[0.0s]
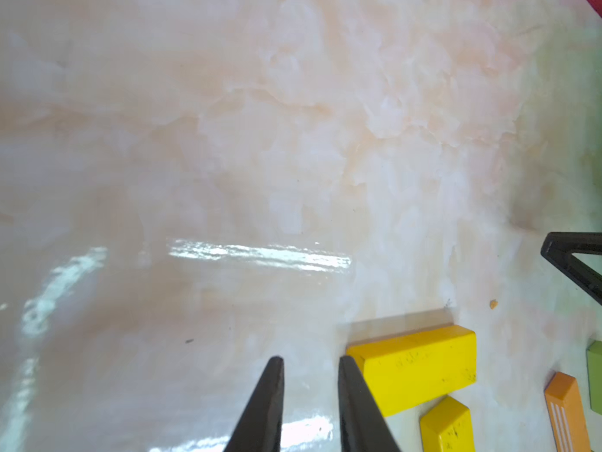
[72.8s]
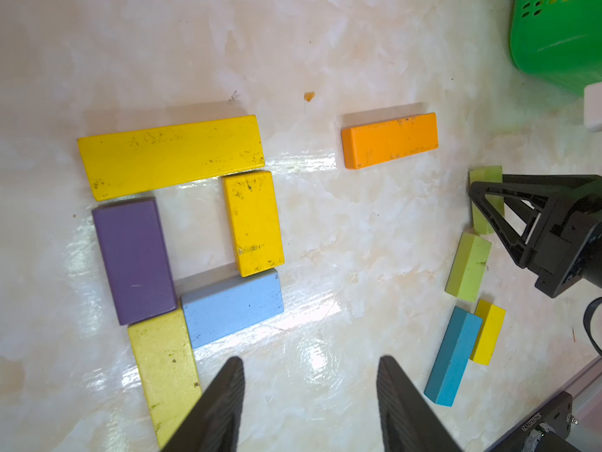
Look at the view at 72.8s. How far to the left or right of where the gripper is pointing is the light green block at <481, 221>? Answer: Right 0.166 meters.
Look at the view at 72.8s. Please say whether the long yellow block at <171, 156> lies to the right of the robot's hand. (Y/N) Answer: N.
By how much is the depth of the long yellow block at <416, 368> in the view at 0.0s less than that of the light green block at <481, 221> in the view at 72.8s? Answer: 0.132 meters.
